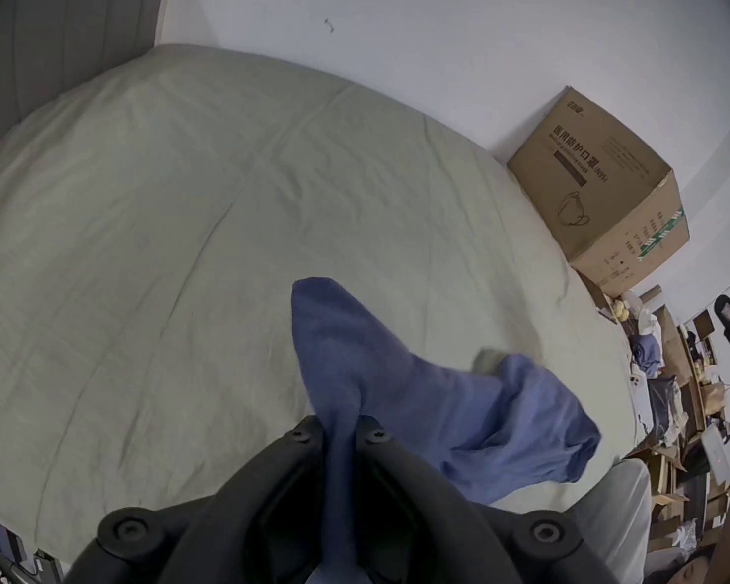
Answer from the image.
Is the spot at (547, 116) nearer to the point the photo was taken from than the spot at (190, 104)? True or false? false
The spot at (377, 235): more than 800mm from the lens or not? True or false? false
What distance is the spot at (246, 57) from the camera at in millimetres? 626
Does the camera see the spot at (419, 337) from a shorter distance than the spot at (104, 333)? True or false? false
